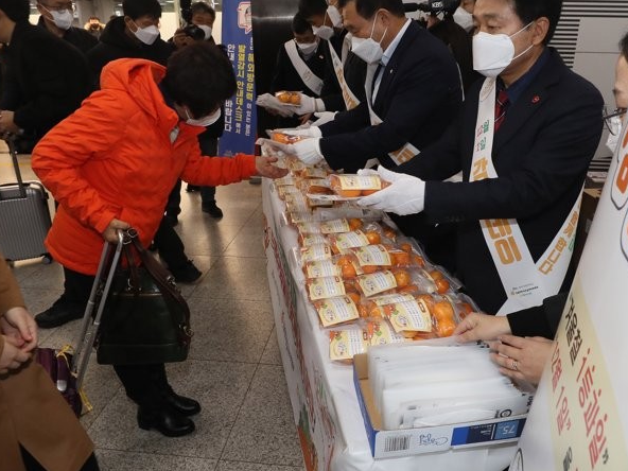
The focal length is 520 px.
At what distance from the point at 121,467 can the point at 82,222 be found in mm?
1047

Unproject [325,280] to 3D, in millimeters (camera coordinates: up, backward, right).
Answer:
(-131, -1524, 37)

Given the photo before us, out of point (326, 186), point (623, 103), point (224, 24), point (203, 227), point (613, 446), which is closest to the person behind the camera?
point (613, 446)

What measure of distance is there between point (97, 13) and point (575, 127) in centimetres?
1418

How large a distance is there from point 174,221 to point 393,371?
3.49m

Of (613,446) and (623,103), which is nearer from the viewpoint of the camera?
(613,446)

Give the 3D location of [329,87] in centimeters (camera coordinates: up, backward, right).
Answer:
(120, -416, 13)

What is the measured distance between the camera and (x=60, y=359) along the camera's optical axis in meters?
1.71

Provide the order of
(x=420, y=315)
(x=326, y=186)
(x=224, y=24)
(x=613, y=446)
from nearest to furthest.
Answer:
(x=613, y=446), (x=420, y=315), (x=326, y=186), (x=224, y=24)

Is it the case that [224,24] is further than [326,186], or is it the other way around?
[224,24]

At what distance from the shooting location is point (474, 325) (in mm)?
1186

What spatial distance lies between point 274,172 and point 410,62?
0.76 metres

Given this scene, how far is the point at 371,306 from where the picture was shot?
55.0 inches

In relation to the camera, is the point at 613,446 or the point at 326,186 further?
the point at 326,186

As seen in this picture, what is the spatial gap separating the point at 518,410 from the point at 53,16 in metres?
4.06

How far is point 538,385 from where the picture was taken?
3.02ft

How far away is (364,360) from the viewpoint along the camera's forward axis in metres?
1.13

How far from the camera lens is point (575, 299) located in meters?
0.78

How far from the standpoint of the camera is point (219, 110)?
1896 mm

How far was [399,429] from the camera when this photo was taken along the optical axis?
97 centimetres

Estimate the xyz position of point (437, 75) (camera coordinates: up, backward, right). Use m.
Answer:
(0.67, -2.13, 0.52)

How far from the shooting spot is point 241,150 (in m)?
5.67

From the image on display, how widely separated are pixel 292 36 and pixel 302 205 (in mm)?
3638
